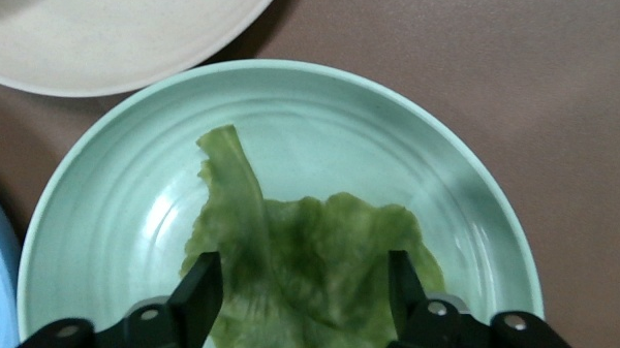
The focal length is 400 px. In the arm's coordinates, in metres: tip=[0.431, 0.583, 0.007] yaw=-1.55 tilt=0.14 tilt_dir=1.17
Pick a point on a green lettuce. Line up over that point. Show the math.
Green lettuce: at (308, 253)
Going straight down, the gripper lands at: (304, 264)
Gap right in the image ≈ 0.001 m
Gap up in the image ≈ 0.005 m
Image right, in the arm's axes = (cos(yaw), sin(yaw)) = (cos(-1.55), sin(-1.55)) = (0.021, -1.000)
Image up, in the arm's axes = (-sin(yaw), cos(yaw)) = (1.000, 0.021)
Move = gap right × image right + gap up × image up = 0.001 × (0.021, -1.000) + 0.005 × (1.000, 0.021) = (0.005, -0.001) m
Goal = tip + move = (0.431, 0.583) + (0.005, -0.001) = (0.436, 0.582) m
Length of the move = √(0.005² + (-0.001)²) = 0.005 m
Already lined up (within 0.02 m)? 0.005 < 0.02, so yes
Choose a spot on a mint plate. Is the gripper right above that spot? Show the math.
Mint plate: at (360, 118)
Going straight down, the gripper lands at: (304, 264)
Gap right in the image ≈ 0.023 m
Gap up in the image ≈ 0.060 m
Image right, in the arm's axes = (cos(yaw), sin(yaw)) = (cos(-1.55), sin(-1.55)) = (0.021, -1.000)
Image up, in the arm's axes = (-sin(yaw), cos(yaw)) = (1.000, 0.021)
Move = gap right × image right + gap up × image up = 0.023 × (0.021, -1.000) + 0.060 × (1.000, 0.021) = (0.060, -0.022) m
Goal = tip + move = (0.431, 0.583) + (0.060, -0.022) = (0.491, 0.561) m
Length of the move = √(0.060² + (-0.022)²) = 0.064 m
Lined up (within 0.02 m)? 0.064 ≥ 0.02, so no
